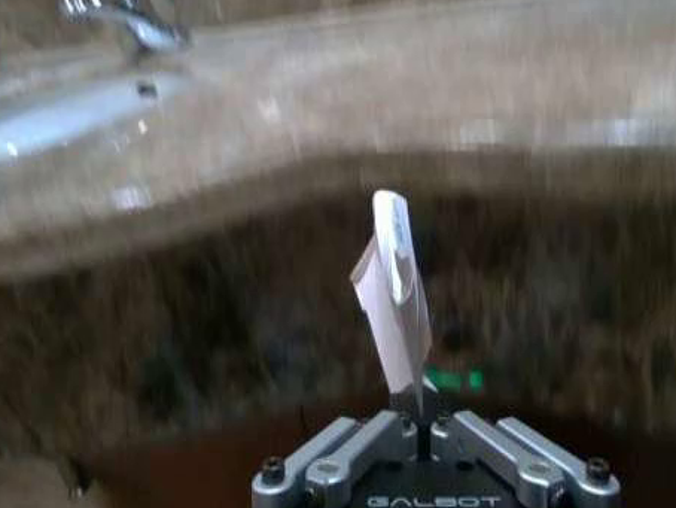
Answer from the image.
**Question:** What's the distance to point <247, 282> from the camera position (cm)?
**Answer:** 42.2

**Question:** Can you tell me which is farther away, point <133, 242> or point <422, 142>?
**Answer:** point <133, 242>

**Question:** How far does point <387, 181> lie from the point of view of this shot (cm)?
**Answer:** 36.6

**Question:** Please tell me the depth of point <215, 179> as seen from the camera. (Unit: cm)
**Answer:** 38.2

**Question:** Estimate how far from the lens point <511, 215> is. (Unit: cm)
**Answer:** 32.3

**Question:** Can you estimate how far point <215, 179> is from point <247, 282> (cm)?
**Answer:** 7.5

